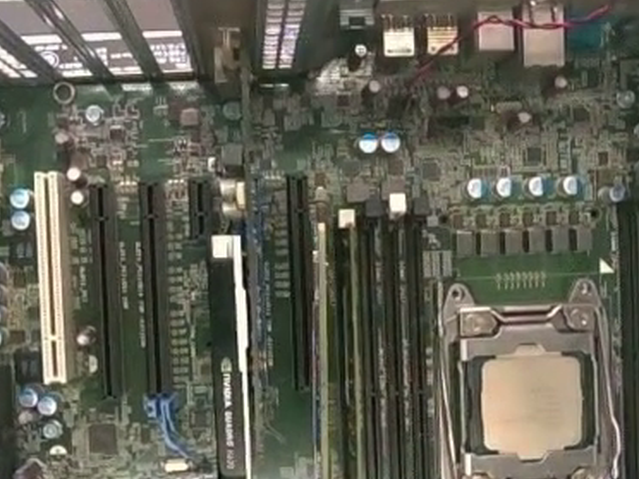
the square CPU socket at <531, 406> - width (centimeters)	4.5
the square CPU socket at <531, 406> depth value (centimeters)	28.8
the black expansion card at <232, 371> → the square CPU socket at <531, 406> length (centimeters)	14.2
